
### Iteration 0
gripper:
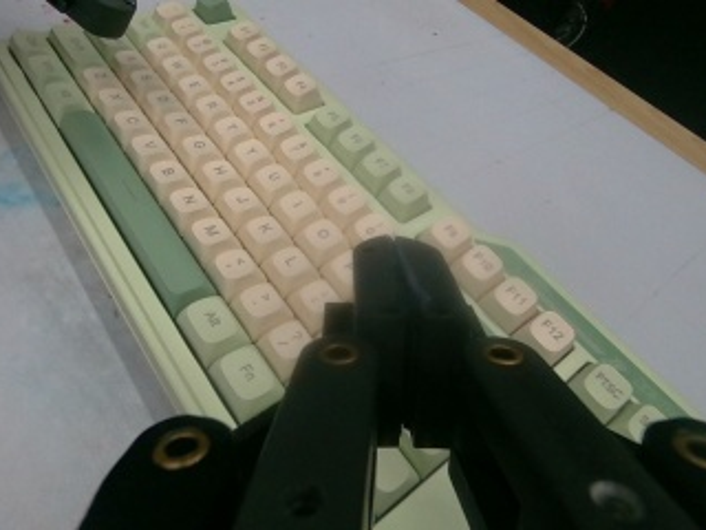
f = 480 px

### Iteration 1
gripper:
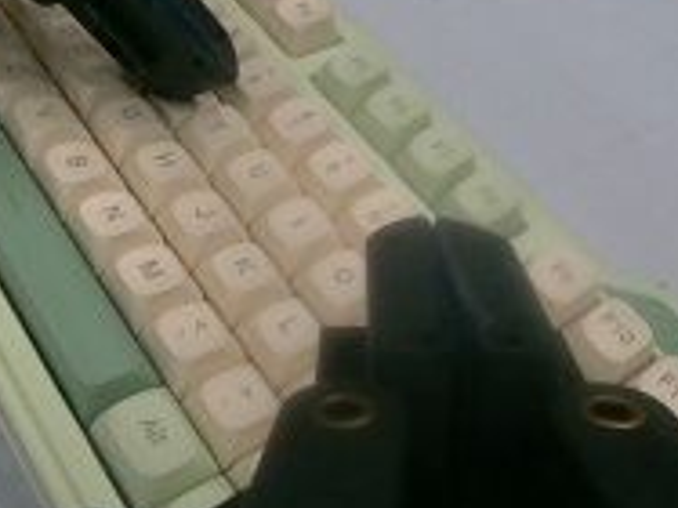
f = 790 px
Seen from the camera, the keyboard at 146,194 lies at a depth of 19.8 centimetres.
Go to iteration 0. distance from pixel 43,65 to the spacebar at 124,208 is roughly 10.5 centimetres
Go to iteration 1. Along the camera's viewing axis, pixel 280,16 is 24.0 centimetres out.
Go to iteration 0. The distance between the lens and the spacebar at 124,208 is 18.9 centimetres.
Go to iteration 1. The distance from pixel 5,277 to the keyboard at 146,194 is 3.9 centimetres.
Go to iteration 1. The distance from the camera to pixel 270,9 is 24.4 centimetres.
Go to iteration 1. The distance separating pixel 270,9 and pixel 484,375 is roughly 19.1 centimetres.
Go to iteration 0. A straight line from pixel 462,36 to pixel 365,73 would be 12.7 centimetres long.
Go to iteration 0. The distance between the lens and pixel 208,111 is 23.2 centimetres.
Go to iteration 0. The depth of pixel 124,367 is 17.9 centimetres.
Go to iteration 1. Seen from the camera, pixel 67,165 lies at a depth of 19.6 centimetres.
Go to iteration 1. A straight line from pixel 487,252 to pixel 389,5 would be 24.0 centimetres long.
